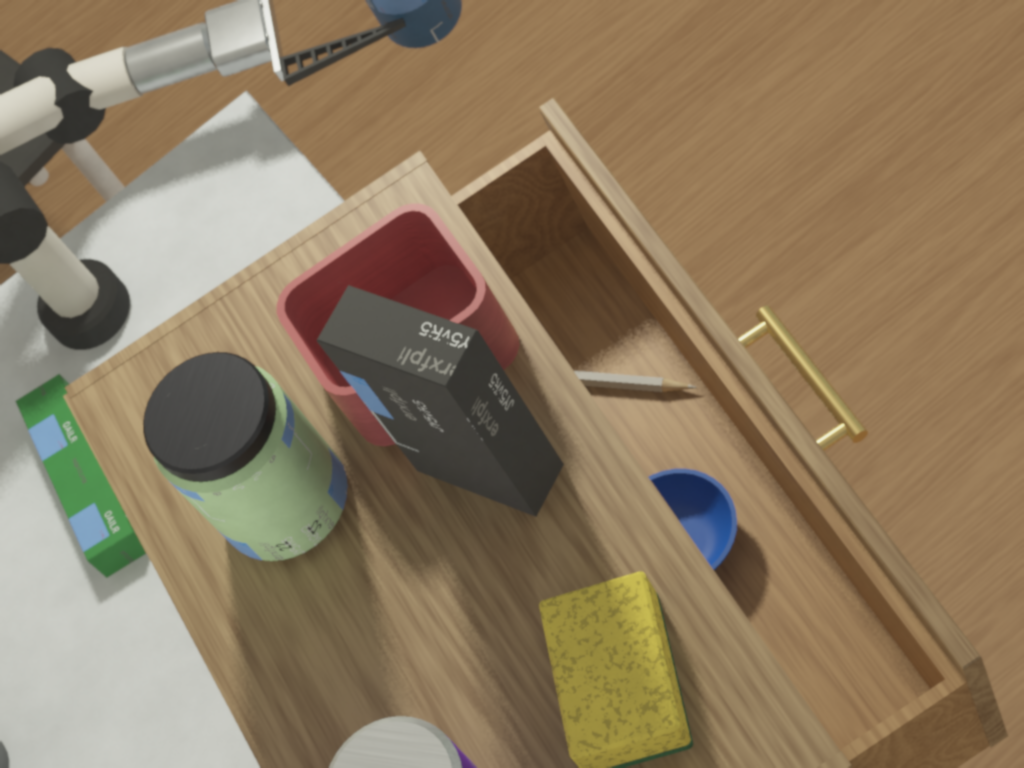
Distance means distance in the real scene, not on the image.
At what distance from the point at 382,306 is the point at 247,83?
6.613 ft

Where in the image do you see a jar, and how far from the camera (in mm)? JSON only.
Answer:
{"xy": [244, 456], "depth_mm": 1269}

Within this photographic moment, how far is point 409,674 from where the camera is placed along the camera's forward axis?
131.2cm

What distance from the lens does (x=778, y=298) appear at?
278.9cm

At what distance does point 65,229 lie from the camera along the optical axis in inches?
124.54

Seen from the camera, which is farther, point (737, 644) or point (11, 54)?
point (11, 54)

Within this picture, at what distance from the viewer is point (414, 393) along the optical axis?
1.230m

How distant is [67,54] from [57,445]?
354 millimetres

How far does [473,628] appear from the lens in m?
1.313

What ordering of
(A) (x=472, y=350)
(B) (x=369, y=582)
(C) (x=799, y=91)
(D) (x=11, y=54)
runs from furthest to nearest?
1. (D) (x=11, y=54)
2. (C) (x=799, y=91)
3. (B) (x=369, y=582)
4. (A) (x=472, y=350)

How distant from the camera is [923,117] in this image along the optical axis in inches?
112.02

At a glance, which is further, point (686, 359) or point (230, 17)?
point (230, 17)

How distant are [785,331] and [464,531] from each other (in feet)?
0.792

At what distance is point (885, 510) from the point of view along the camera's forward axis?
2.624 metres

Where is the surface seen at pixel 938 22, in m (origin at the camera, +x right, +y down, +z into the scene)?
(0.531, -0.450, 2.902)

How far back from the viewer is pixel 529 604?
1.310 metres

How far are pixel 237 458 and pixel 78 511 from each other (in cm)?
69.2

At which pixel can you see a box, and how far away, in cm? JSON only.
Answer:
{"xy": [442, 399], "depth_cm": 121.5}

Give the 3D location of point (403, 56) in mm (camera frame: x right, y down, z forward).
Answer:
(-146, -440, 3128)
